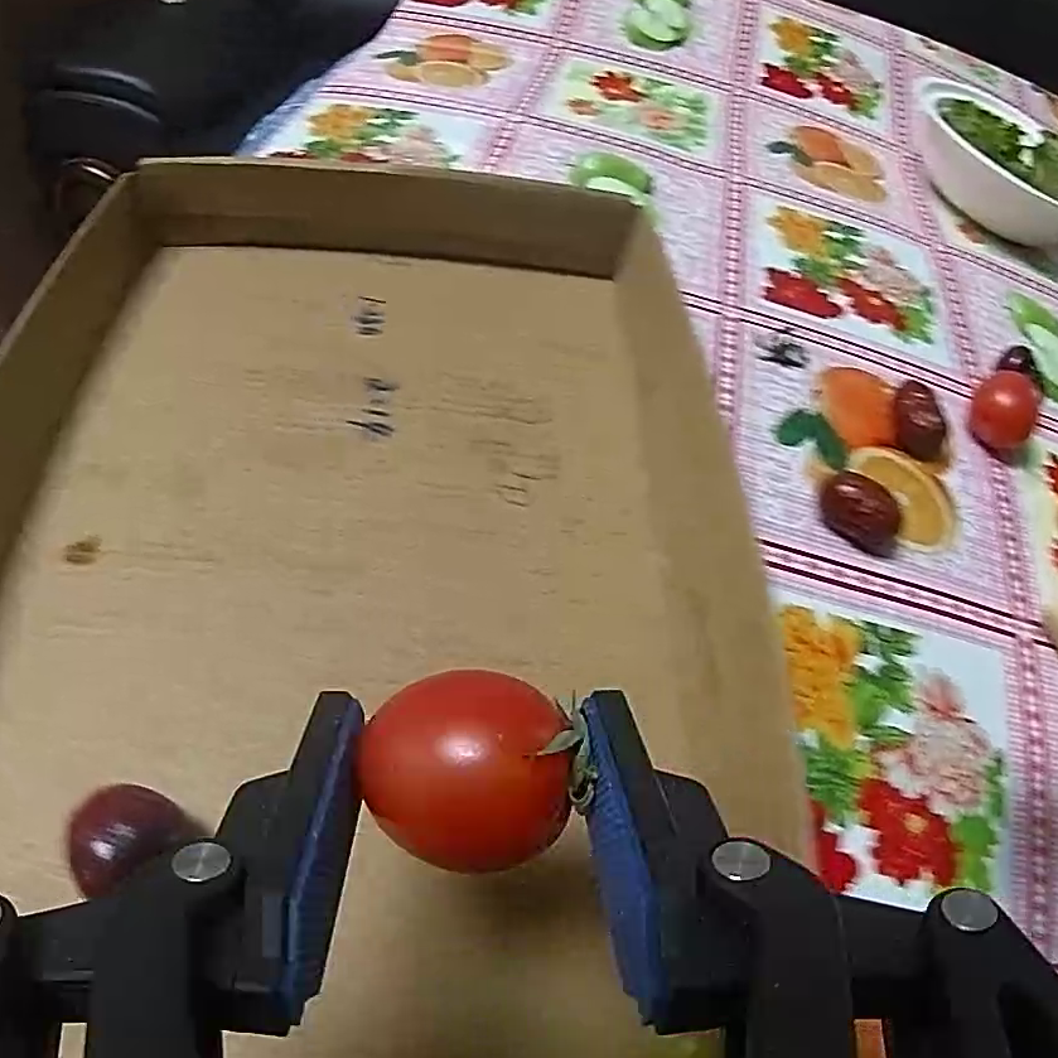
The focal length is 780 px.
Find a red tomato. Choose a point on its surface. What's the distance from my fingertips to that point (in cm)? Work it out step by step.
Where the fingertips would meet: pixel (467, 715), depth ≈ 13.1 cm
Red tomato: pixel (465, 767), depth ≈ 10.1 cm
Forward = object depth − fingertip depth = 10.1 − 13.1 = -3.0 cm
Right of the fingertips ≈ 0.0 cm
Down from the fingertips ≈ -0.1 cm
Straight-line distance = √(forward² + right² + down²) = √((-3.0)² + 0.0² + (-0.1)²) = 3.0 cm
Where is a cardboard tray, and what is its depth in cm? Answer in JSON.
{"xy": [670, 391], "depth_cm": 23.9}
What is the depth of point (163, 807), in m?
0.145
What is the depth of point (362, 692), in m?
0.185
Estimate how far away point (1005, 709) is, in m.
0.199
